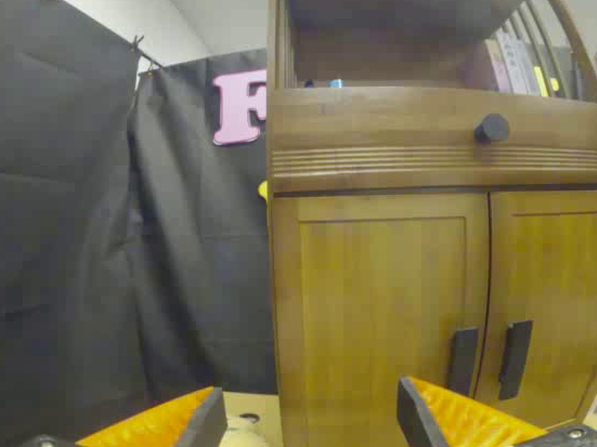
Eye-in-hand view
(1) Give a pixel on the brown wooden double-door shoe cabinet, and its distance along the optical axis in centimetres.
Solution: (446, 221), 43.1 cm
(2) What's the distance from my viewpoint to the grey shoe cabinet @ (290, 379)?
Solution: No grey shoe cabinet in view, so I can't say.
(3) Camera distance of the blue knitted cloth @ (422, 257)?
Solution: I don't see any blue knitted cloth in this image.
(4) Locate a round dark knob and estimate the distance from the camera (centimetres).
Solution: (492, 128), 38.5 cm
